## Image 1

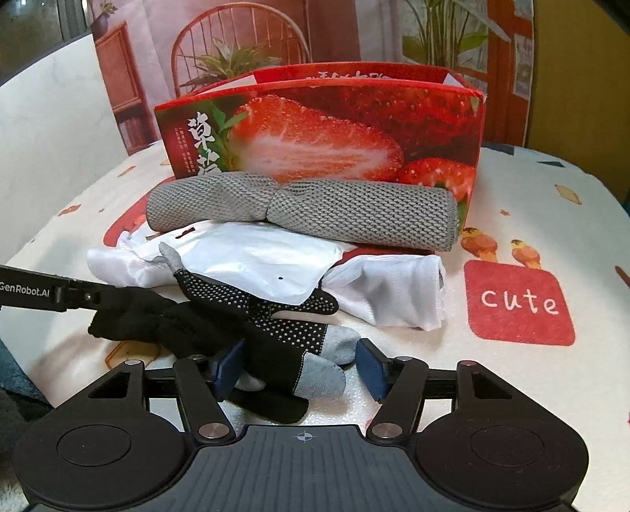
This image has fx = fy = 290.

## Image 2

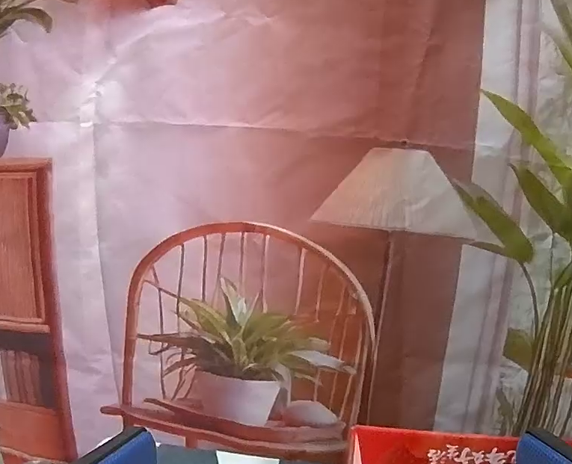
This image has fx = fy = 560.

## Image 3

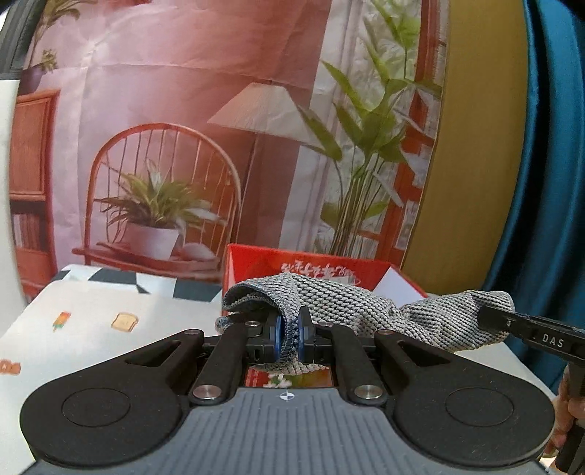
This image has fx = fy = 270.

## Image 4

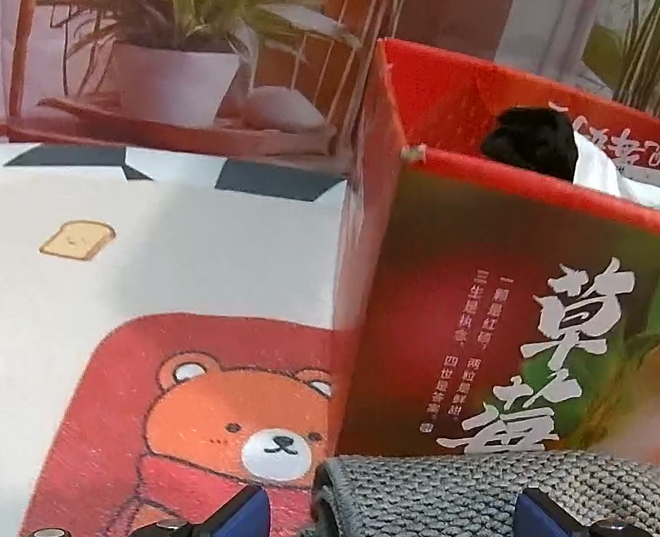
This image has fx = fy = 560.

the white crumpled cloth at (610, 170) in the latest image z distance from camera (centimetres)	22
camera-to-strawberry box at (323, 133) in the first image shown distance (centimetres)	22
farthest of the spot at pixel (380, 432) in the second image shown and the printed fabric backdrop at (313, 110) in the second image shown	printed fabric backdrop at (313, 110) in the second image shown
